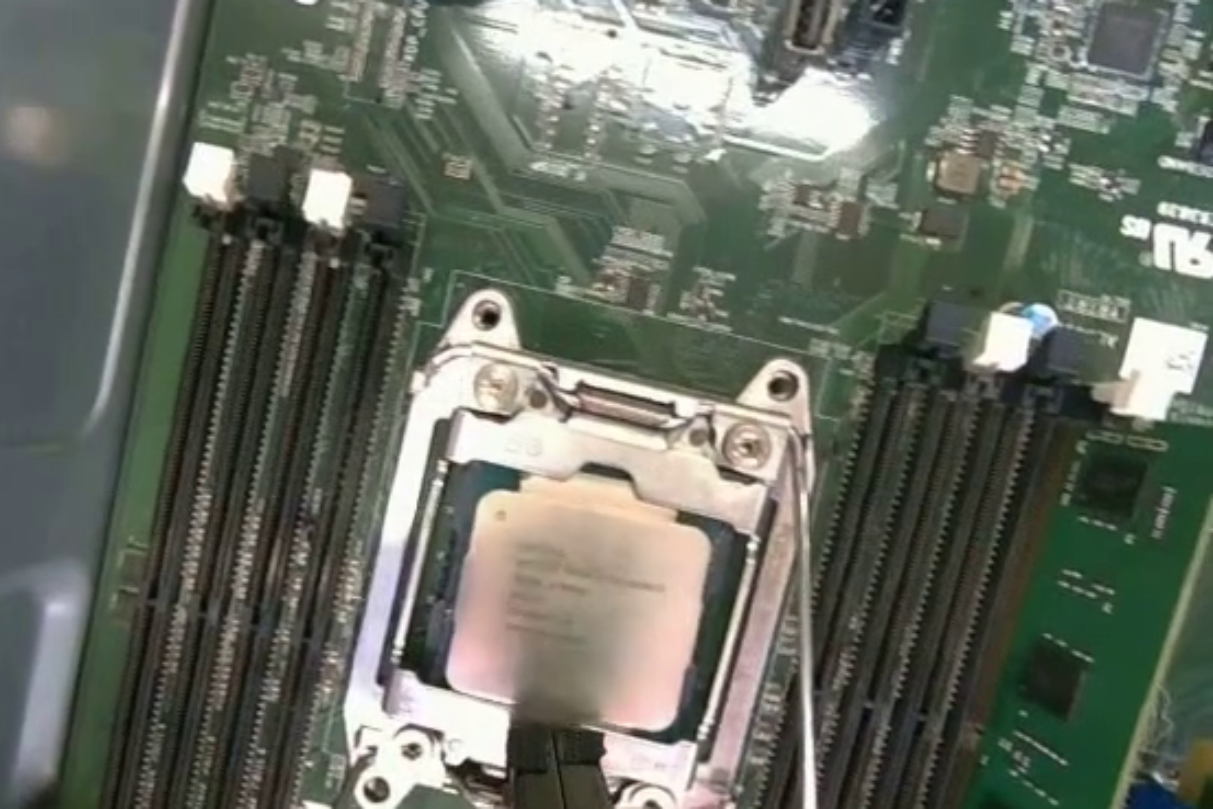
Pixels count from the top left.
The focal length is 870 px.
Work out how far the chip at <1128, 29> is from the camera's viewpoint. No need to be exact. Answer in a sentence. From the viewpoint of this photo, the chip at <1128, 29> is 15cm away.
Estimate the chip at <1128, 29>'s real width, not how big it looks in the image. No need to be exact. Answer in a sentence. For the chip at <1128, 29>, the width is 1cm.
